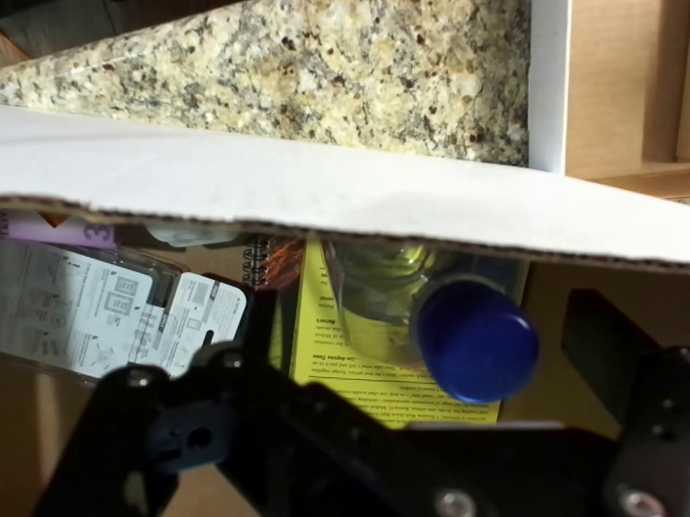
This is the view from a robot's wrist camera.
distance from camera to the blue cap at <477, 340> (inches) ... 5.4
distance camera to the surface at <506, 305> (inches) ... 5.5
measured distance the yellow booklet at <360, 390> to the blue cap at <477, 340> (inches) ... 8.6
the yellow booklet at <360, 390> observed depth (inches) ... 13.5
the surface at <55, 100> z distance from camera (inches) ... 12.3
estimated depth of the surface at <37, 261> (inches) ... 12.3
